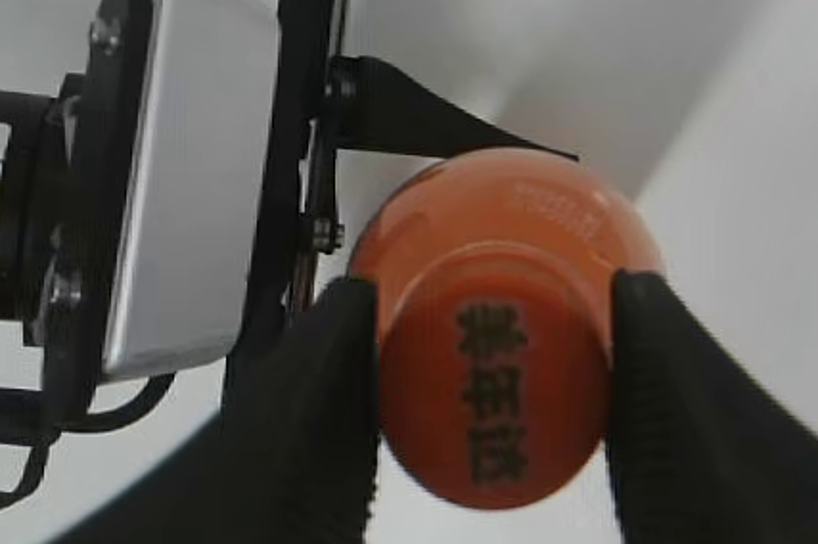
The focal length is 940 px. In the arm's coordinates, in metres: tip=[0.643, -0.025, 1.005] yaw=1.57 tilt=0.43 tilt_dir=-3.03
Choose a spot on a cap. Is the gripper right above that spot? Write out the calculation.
Cap: at (493, 374)
Where the gripper would land: (497, 351)
Gap right in the image ≈ 0.000 m
Gap up in the image ≈ -0.001 m
Image right, in the arm's axes = (cos(yaw), sin(yaw)) = (cos(1.57), sin(1.57)) = (0.001, 1.000)
Image up, in the arm's axes = (-sin(yaw), cos(yaw)) = (-1.000, 0.001)
Move = gap right × image right + gap up × image up = 0.000 × (0.001, 1.000) + (-0.001) × (-1.000, 0.001) = (0.001, 0.000) m
New position = tip + move = (0.643, -0.025) + (0.001, 0.000) = (0.644, -0.025) m
Distance to move = √(0.001² + 0.000²) = 0.001 m
Lined up (within 0.02 m)? 0.001 < 0.02, so yes
